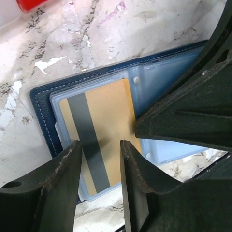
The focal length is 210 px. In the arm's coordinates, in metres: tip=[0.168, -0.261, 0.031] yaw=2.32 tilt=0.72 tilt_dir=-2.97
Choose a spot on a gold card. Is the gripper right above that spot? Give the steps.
Gold card: pixel (110, 114)
Spot straight below the gripper: (94, 137)
Offset right in the image ≈ 0.013 m
Offset up in the image ≈ 0.018 m
Image right, in the arm's axes = (cos(yaw), sin(yaw)) = (cos(2.32), sin(2.32)) = (-0.681, 0.732)
Image up, in the arm's axes = (-sin(yaw), cos(yaw)) = (-0.732, -0.681)
Move = offset right × image right + offset up × image up = 0.013 × (-0.681, 0.732) + 0.018 × (-0.732, -0.681) = (-0.022, -0.003) m
New position = tip + move = (0.168, -0.261) + (-0.022, -0.003) = (0.146, -0.264) m
Length of the move = √((-0.022)² + (-0.003)²) = 0.022 m
Lined up (within 0.02 m)? 0.022 ≥ 0.02, so no
